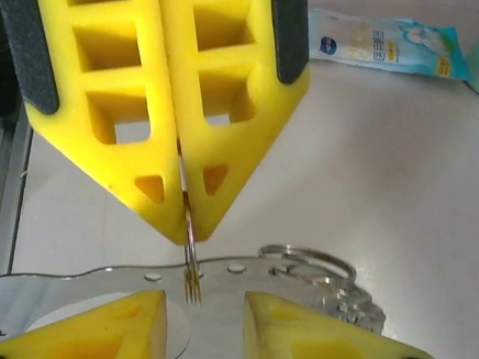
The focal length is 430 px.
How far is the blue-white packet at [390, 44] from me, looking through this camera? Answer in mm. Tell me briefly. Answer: The distance between the lens and the blue-white packet at [390, 44] is 405 millimeters.
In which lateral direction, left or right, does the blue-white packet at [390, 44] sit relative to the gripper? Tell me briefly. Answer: Relative to the end effector, the blue-white packet at [390, 44] falls on the right.
